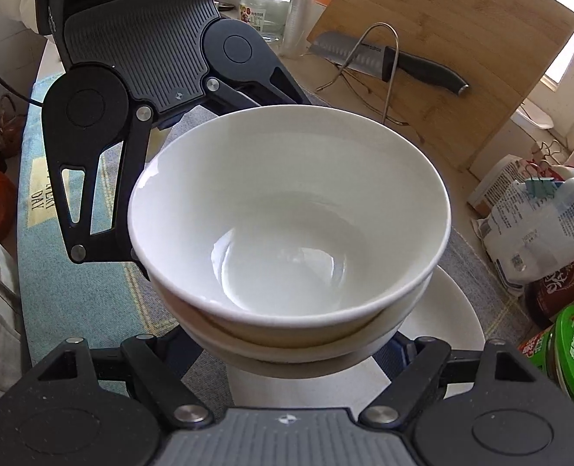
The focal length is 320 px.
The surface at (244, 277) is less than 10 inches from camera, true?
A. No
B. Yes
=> B. Yes
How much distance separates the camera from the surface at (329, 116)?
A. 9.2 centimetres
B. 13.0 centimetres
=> B. 13.0 centimetres
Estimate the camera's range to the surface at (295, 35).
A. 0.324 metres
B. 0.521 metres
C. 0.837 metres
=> B. 0.521 metres
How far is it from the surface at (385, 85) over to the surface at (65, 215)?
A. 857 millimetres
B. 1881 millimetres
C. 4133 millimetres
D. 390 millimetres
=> D. 390 millimetres
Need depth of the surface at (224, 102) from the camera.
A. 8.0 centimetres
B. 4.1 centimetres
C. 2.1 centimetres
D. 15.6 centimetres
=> D. 15.6 centimetres
